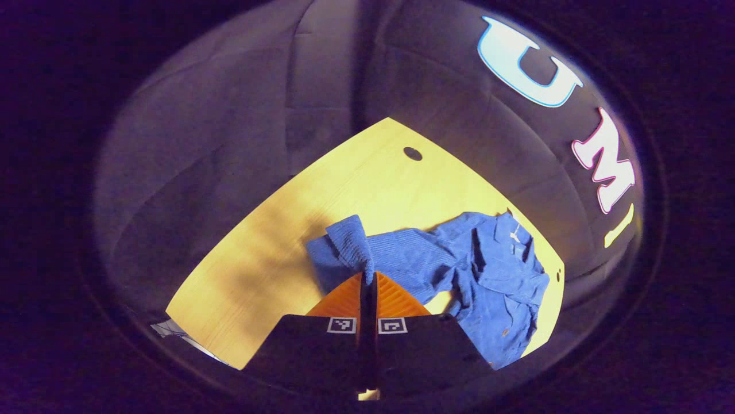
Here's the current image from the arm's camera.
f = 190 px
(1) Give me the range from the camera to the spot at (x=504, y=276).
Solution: 11.6 in.
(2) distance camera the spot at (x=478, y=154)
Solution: 18.4 in.
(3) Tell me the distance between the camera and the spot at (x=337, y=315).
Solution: 3.3 in.
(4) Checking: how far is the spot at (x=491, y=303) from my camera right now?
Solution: 10.0 in.
